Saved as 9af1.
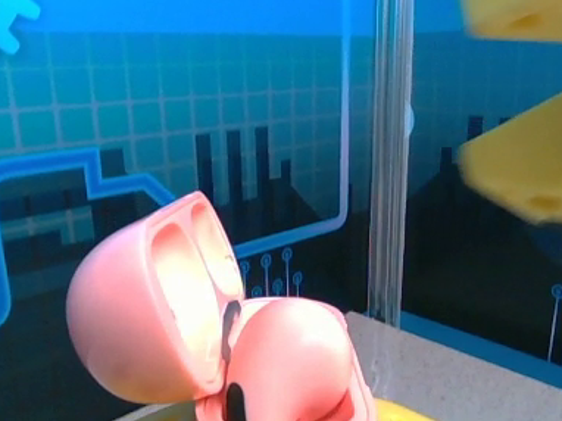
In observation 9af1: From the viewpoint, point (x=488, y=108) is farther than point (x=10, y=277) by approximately 216 millimeters.
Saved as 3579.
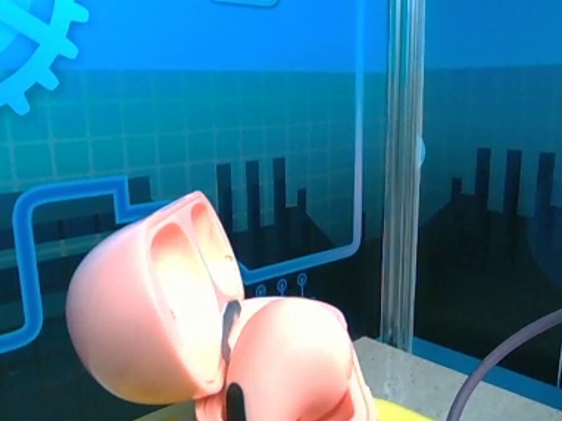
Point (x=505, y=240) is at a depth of 778 millimeters.
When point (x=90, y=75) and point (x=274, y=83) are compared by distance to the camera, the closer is point (x=90, y=75).
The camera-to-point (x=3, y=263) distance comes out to 527 millimeters.
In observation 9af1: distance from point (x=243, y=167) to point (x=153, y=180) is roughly 122 millimeters
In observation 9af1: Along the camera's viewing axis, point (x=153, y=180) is 606 millimeters out.
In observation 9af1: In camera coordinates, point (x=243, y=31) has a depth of 656 millimeters.
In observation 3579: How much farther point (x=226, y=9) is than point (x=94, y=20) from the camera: 96 millimeters.
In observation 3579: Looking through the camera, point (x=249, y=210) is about 713 millimeters away.
